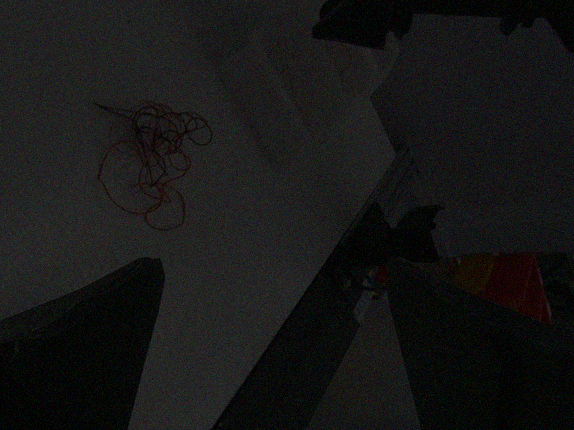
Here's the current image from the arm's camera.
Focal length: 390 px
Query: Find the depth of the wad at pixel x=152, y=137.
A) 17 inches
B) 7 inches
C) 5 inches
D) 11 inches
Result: A
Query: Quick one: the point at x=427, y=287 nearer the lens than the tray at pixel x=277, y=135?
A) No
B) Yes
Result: B
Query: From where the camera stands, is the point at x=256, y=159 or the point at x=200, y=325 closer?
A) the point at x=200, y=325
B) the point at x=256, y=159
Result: A
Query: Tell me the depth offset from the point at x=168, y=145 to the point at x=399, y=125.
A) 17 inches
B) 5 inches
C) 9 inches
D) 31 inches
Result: A
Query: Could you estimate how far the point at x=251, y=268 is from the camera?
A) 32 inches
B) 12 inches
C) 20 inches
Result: C
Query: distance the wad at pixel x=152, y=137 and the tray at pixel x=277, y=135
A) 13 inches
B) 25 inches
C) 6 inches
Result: C
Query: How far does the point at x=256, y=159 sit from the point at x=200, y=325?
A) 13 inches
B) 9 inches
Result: B
